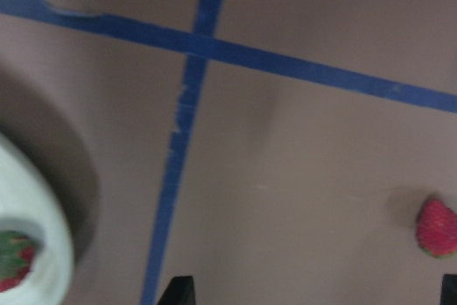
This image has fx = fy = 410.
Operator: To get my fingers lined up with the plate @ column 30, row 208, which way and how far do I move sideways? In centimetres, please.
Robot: 14.3 centimetres to the left to line up with the plate @ column 30, row 208.
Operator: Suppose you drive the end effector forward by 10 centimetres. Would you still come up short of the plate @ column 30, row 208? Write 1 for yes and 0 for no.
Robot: 0
